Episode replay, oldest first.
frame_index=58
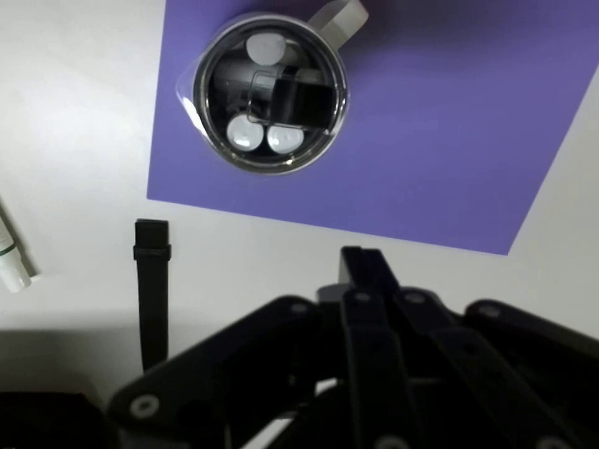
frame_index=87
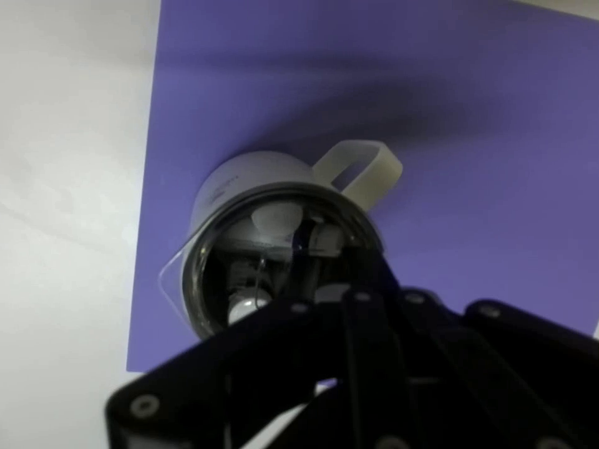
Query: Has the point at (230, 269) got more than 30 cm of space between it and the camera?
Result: No
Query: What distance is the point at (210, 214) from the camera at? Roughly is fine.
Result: 18 cm
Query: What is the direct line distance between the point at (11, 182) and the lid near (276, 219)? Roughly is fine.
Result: 16 cm
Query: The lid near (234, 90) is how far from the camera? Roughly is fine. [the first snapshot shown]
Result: 25 cm
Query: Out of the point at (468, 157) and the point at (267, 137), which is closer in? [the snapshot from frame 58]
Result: The point at (267, 137)
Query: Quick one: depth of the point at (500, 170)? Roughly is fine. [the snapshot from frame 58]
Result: 40 cm
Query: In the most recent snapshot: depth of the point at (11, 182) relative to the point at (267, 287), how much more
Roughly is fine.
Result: 5 cm
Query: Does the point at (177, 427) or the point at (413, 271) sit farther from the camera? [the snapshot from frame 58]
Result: The point at (413, 271)
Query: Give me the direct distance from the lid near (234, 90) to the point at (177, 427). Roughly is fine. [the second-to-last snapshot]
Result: 20 cm
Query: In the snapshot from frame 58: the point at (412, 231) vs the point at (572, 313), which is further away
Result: The point at (572, 313)
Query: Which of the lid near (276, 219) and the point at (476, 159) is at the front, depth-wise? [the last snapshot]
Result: The lid near (276, 219)
